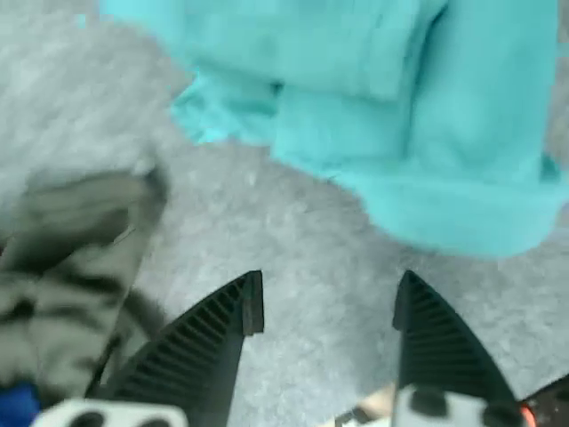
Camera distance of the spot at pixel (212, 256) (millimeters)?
216 mm

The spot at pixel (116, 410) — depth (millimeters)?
73 mm

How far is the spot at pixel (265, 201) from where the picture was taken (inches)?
8.1 in

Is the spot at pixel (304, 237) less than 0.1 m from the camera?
no

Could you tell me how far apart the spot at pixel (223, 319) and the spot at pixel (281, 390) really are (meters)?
0.161 m

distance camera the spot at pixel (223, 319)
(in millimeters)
109 mm

